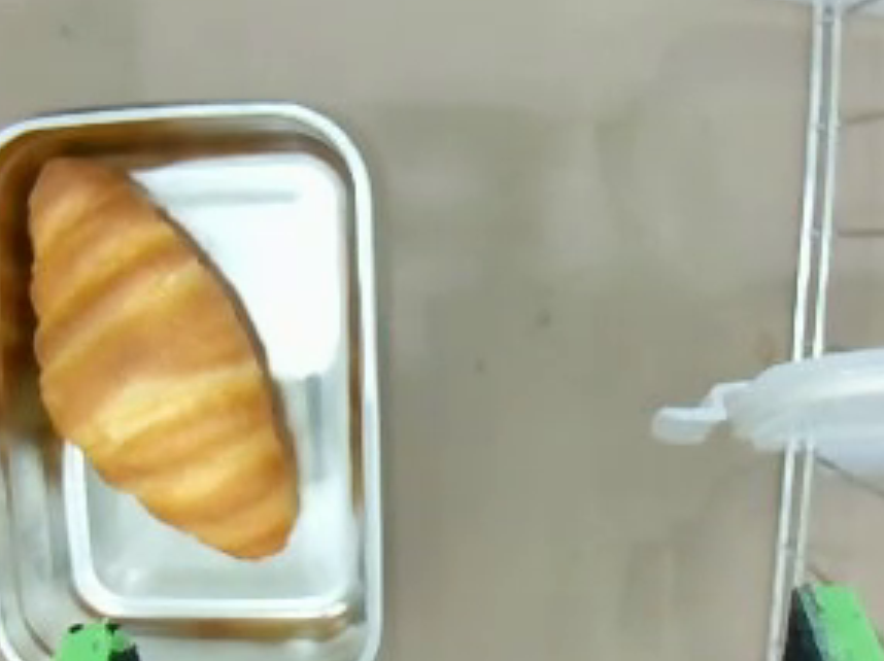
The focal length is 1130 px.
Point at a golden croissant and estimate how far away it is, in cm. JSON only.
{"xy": [153, 362], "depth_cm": 33.5}
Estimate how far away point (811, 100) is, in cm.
36.8
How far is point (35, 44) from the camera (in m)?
0.37
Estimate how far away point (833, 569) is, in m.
0.39
